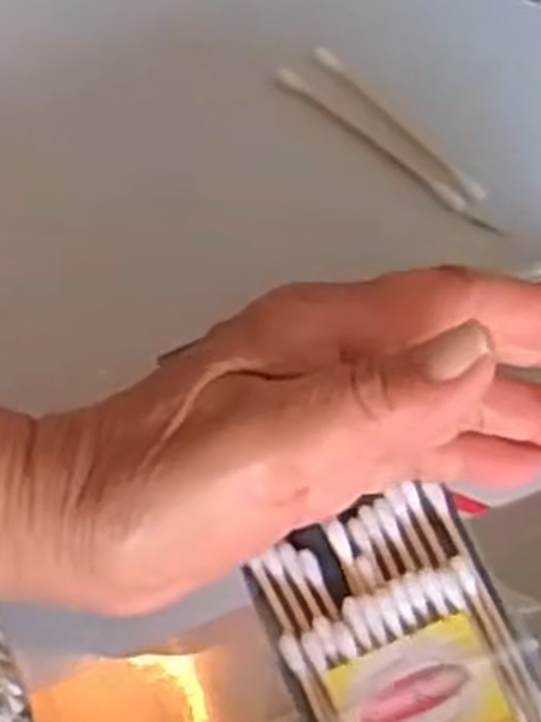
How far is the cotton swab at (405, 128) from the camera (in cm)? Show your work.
Edges: (315, 49), (482, 199)
Real span ≈ 6.9 cm
Span in pixels = √((482 − 315)² + (199 − 49)²) = 224 px
Focal length ≈ 1200 px
Distance from the camera = focal length × real span / span in pixels = 1200 × 6.9 / 224 = 37.0 cm
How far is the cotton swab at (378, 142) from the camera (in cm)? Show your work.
Edges: (277, 70), (469, 210)
Real span ≈ 7.2 cm
Span in pixels = √((469 − 277)² + (210 − 70)²) = 238 px
Distance from the camera = focal length × real span / span in pixels = 1200 × 7.2 / 238 = 36.3 cm
